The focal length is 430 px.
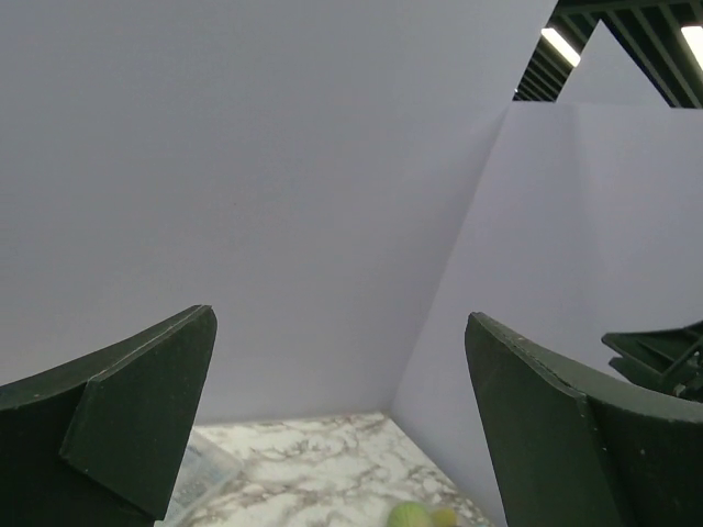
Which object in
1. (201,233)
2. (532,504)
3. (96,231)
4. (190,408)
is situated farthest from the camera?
(201,233)

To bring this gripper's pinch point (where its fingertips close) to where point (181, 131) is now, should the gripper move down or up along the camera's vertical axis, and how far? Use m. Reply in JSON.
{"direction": "up", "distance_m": 0.248}

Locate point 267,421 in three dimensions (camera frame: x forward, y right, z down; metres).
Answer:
(1.042, -0.211, 0.370)

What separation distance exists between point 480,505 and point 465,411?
215 mm

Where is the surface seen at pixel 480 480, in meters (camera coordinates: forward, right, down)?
(1.026, 0.303, 0.509)

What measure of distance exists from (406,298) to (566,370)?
1075 mm

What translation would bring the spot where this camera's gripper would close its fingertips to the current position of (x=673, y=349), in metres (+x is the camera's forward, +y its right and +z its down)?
(0.322, 0.361, 0.071)

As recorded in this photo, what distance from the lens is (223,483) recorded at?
785mm

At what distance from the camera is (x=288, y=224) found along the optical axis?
887 millimetres

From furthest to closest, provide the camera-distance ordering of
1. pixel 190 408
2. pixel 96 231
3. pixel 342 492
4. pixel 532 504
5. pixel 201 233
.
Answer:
pixel 342 492
pixel 201 233
pixel 96 231
pixel 190 408
pixel 532 504

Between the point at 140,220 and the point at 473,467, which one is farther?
the point at 473,467

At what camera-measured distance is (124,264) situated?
0.744 m

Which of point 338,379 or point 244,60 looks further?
point 338,379

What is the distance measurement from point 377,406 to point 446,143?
759 millimetres

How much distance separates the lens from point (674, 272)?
783mm

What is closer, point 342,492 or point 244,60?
point 244,60

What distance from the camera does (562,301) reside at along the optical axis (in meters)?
0.942

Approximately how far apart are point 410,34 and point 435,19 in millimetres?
72

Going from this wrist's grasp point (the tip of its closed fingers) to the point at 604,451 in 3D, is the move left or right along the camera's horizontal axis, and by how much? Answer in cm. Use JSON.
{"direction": "right", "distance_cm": 4.5}

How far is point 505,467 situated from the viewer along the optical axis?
109 millimetres

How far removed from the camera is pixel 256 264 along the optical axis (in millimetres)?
882

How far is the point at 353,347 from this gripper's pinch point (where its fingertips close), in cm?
98.7

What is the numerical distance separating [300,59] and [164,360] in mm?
773

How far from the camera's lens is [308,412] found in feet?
3.655

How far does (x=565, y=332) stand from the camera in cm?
92.7

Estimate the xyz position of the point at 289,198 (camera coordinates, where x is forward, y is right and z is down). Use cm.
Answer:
(86.5, -13.1, -14.2)
